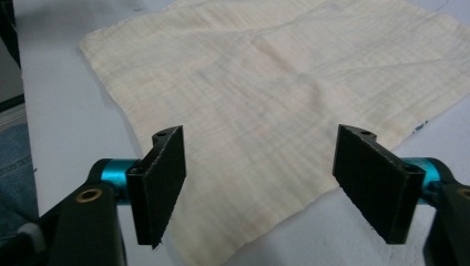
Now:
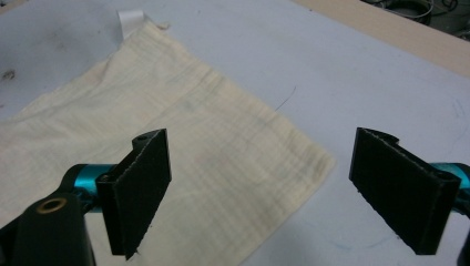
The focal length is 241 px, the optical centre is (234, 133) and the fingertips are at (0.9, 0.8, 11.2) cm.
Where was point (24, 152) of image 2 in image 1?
[169, 37]
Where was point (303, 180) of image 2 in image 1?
out of view
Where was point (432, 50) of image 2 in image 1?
out of view
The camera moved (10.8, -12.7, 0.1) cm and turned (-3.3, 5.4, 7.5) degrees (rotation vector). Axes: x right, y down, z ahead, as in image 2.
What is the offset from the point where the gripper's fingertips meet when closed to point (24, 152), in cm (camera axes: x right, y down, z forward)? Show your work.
Match in image 1: (169, 37)
Lens distortion: small
With the camera's turn undone = (169, 37) rotated by (3.3, -5.4, -7.5) degrees = (128, 28)
Disparity in y = 28 − 152 = -124 px
Pixels from centre = 28 − 133 = -105 px
Depth = (focal length × move down − pixels from centre × move ahead) / disparity = (241 × (-12.7) − (-105) × 0.1) / (-124) = (-3060.7 − (-10.5)) / (-124) = -3050.2 / (-124) = 24.6 cm
Right of the camera ≈ -21.6 cm
Down from the camera ≈ 1.9 cm
From the fingertips = (right, down, depth) − fingertips = (-21.6, 1.9, 24.6) − (0.9, 0.8, 11.2) = (-22.5, 1.1, 13.4) cm
If I closed now, would that point be between the fingertips? no
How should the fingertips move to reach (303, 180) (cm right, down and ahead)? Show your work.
Match in image 1: out of view, so can't triangulate
Depth ≈ 19.4 cm
Right of the camera = (x − centre x) × depth / focal length = (303 − 234) × 19.4 / 241 = 5.6 cm
Down from the camera = (y − centre y) × depth / focal length = (180 − 133) × 19.4 / 241 = 3.8 cm
From the fingertips = (right, down, depth) − fingertips = (5.6, 3.8, 19.4) − (0.9, 0.8, 11.2) = (4.7, 3.0, 8.2) cm
If I closed now, would that point be between the fingertips? no
